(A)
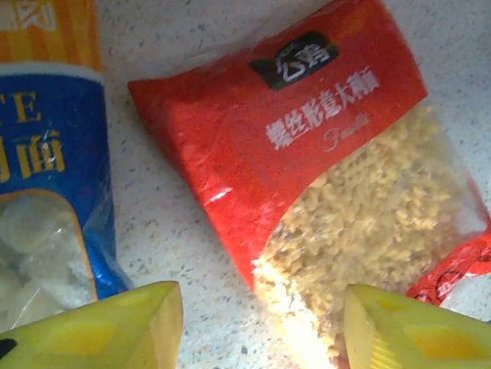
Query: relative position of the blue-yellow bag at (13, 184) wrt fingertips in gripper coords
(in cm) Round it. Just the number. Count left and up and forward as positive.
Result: (9, 1, 5)
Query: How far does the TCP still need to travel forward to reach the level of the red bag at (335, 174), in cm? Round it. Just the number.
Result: 11
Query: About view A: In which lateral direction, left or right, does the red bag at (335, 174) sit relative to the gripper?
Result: right
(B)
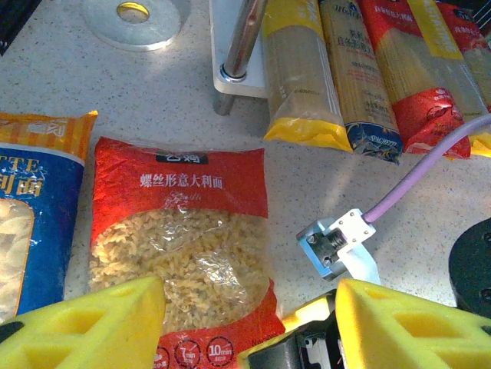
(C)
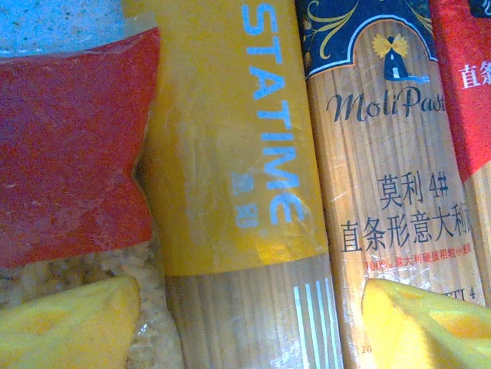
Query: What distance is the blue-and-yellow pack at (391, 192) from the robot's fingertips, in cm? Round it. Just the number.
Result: 8
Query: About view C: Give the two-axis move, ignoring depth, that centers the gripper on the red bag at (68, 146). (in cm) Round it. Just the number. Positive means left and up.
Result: (6, 4)
